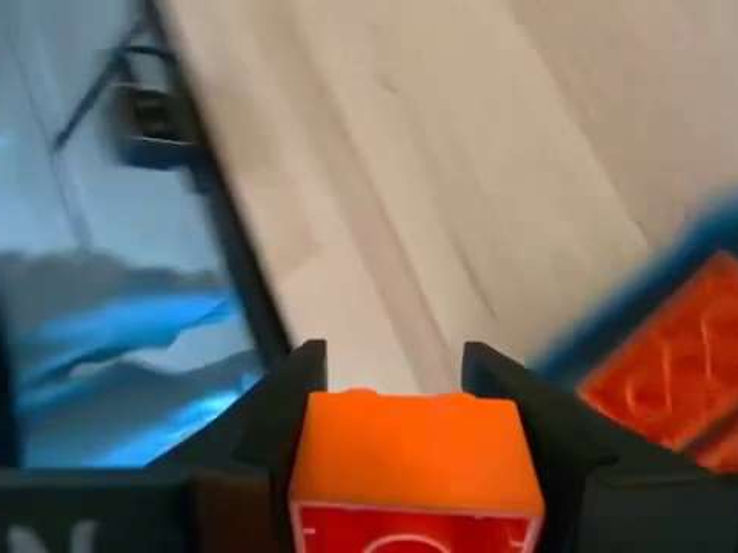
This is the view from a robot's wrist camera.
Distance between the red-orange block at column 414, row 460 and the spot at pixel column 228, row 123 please 31.1 cm
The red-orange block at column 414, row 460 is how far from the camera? 6.6 cm
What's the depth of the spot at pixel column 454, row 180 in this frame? 23.1 cm
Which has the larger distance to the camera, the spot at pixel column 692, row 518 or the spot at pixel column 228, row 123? the spot at pixel column 228, row 123
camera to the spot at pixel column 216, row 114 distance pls 34.0 cm
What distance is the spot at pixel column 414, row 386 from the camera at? 24.4 cm
